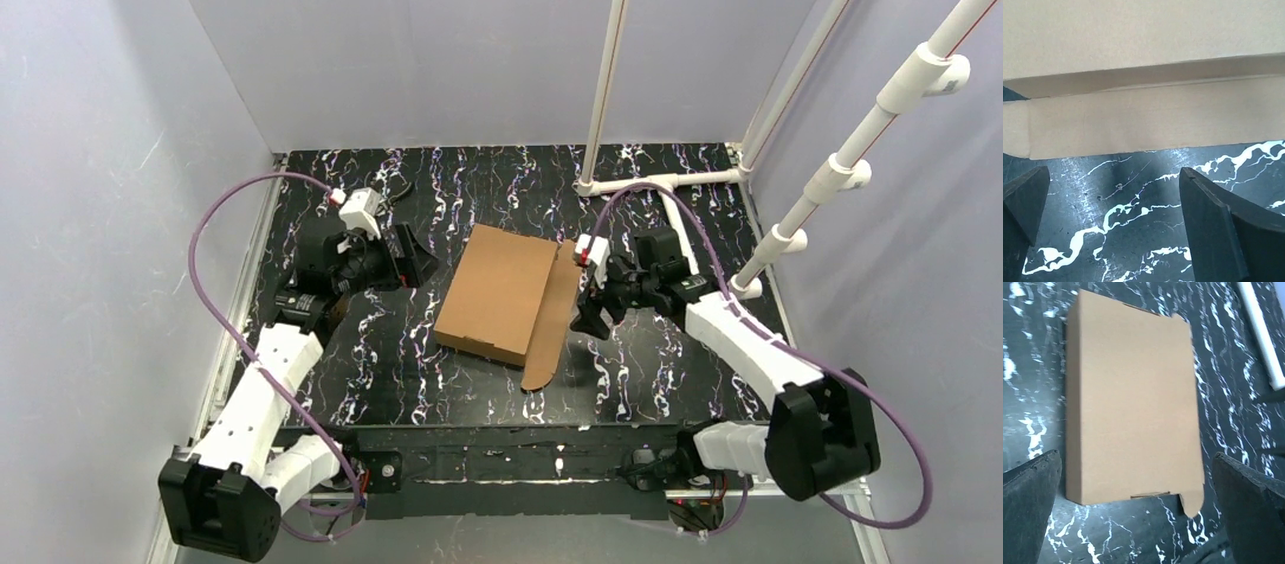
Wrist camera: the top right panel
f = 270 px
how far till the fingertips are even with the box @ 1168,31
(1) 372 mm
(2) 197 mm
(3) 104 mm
(3) 104 mm
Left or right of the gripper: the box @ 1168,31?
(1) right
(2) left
(1) right
